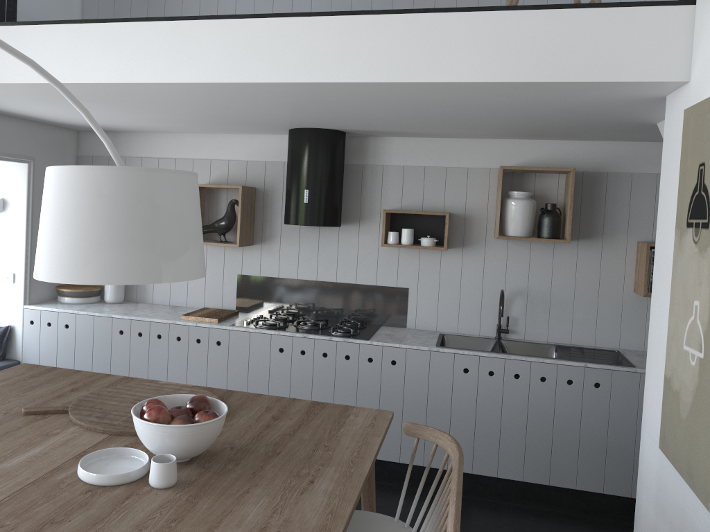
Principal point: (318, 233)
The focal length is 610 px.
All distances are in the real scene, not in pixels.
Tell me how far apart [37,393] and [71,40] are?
5.44 feet

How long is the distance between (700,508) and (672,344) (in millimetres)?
522

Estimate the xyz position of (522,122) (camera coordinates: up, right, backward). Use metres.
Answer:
(0.64, 1.17, -3.53)

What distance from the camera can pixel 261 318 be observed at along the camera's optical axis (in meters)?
4.59

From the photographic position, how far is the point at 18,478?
1.84 metres

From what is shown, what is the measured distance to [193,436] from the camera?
1918 millimetres

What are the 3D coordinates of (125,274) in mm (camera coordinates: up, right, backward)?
(-101, -470, -1485)

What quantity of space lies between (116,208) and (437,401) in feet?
9.65

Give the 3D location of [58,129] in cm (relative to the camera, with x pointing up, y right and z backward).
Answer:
(84, -210, -492)

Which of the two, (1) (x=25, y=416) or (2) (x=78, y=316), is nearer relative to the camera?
(1) (x=25, y=416)

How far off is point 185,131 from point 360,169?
4.64 feet

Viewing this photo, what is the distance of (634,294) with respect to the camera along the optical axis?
4119mm

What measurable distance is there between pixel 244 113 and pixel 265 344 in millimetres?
1565

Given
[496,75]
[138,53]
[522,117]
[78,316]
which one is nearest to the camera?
[496,75]

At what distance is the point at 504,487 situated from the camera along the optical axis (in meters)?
3.82

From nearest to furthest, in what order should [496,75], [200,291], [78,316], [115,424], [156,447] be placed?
[156,447] → [115,424] → [496,75] → [78,316] → [200,291]

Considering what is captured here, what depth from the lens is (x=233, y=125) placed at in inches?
168

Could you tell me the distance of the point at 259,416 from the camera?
248 cm

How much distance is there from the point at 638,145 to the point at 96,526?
393cm

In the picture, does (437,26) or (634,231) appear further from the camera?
(634,231)

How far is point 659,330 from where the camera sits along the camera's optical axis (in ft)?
8.21

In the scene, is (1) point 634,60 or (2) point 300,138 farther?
(2) point 300,138

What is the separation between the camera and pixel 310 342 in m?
4.10
